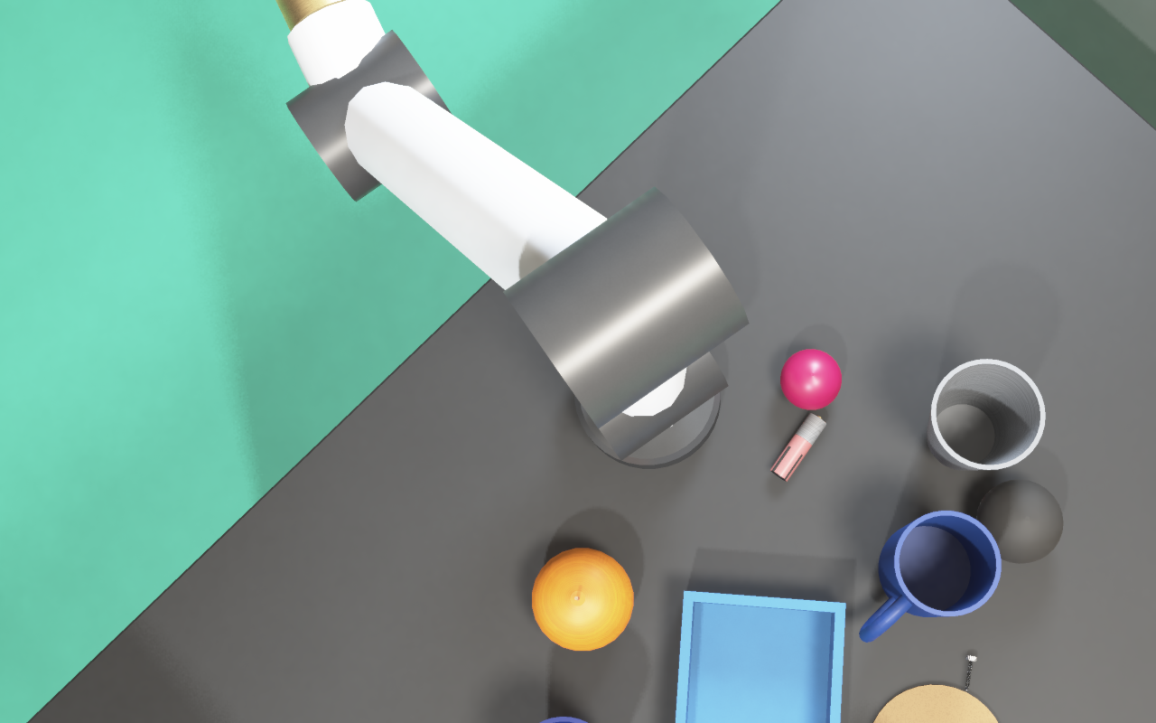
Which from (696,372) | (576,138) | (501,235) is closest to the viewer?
(501,235)

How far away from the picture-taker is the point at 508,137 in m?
2.06

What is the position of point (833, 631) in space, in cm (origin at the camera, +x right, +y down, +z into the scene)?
(17.2, 18.2, 102.1)

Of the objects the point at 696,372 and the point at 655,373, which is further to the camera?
the point at 696,372

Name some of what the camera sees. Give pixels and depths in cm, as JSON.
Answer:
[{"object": "ball", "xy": [810, 379], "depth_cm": 104.2}, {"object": "mug", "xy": [935, 570], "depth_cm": 104.9}]

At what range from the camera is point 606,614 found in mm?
1013

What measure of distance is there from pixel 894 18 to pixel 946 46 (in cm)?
4.3

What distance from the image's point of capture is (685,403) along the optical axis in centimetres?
96.5

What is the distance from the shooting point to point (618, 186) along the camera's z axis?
44.24 inches

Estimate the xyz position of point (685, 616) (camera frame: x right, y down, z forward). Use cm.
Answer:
(7.3, 17.2, 102.1)

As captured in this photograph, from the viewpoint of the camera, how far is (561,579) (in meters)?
1.02

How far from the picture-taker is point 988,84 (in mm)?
1108

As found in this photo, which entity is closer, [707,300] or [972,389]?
[707,300]

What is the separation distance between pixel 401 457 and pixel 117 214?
1147mm

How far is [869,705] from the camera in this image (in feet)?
3.42

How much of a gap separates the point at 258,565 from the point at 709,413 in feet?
1.14

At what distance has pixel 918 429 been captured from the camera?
107.1 centimetres

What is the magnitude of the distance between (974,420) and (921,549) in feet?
0.32
